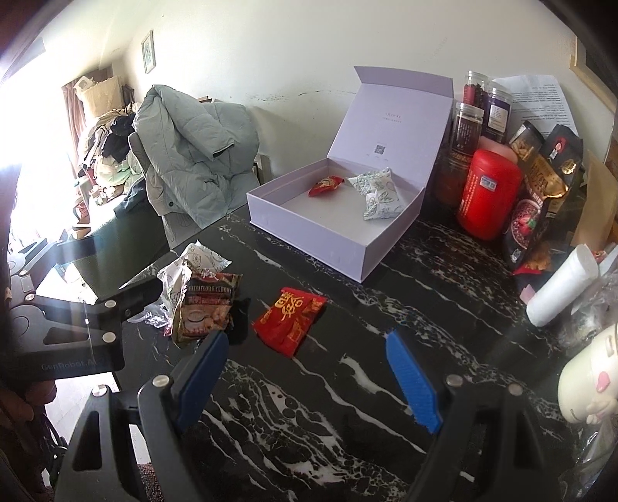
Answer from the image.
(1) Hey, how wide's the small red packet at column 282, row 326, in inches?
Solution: 1.8 in.
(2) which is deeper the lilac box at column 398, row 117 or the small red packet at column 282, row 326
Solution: The lilac box.
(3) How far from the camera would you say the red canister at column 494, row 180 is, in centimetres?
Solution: 27.8 cm.
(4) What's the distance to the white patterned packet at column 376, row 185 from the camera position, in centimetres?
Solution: 36.9 cm.
